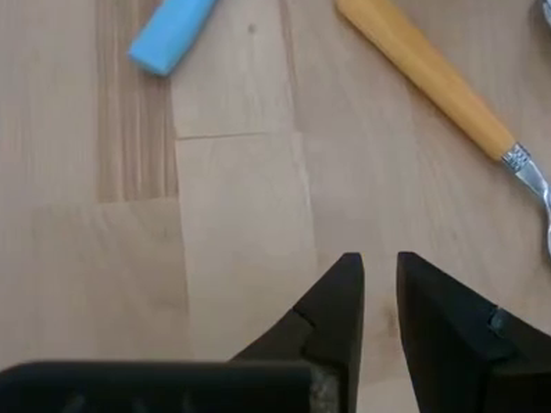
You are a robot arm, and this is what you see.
Question: What distance separates pixel (429, 230) from the camera?
Answer: around 0.172 m

Question: What distance separates pixel (181, 340) from the camera?
Answer: around 0.158 m

Question: What distance separates pixel (426, 119) from the camera?
Answer: around 0.178 m

Question: What distance separates pixel (170, 273) from the camera?
Answer: around 0.161 m

